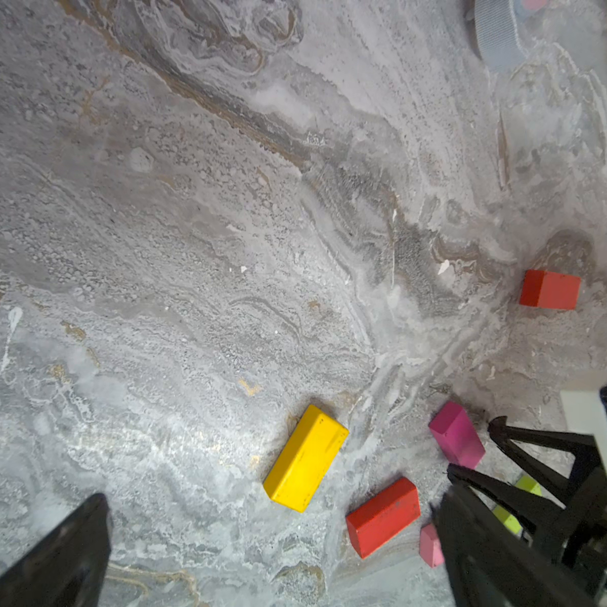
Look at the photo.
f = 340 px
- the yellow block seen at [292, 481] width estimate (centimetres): 3.2
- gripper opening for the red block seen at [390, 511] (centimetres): 3.3
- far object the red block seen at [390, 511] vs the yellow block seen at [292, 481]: red block
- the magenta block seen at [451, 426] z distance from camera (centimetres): 26.9
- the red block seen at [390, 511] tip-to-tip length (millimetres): 63
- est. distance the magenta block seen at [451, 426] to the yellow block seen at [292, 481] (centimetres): 14.1
